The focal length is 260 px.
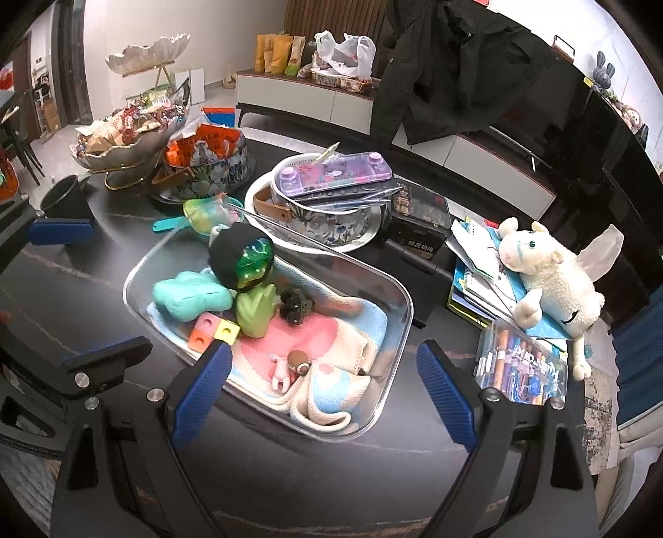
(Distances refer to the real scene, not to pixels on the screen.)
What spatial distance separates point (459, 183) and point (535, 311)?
3.853ft

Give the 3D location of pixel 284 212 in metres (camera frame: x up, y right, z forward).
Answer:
(0.074, -0.053, 0.322)

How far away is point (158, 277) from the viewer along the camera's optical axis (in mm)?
235

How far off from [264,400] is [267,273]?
11.5 centimetres

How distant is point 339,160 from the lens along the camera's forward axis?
34.6 centimetres

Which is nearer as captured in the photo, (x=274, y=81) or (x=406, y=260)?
(x=406, y=260)

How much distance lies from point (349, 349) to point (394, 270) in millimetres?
132

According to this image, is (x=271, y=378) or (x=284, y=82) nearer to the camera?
(x=271, y=378)

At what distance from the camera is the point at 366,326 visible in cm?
24.2

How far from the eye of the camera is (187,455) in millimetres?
168

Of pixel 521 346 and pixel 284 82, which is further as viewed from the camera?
pixel 284 82

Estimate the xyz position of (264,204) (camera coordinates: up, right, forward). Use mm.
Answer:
(89, -83, 333)

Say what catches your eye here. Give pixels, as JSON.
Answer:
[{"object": "small figurine", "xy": [293, 365]}]

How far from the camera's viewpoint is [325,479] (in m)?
0.174

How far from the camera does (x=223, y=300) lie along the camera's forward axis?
0.718 ft

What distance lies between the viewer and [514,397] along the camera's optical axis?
0.655ft

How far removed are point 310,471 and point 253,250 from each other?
0.212 metres

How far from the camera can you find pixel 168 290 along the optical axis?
19.7 centimetres
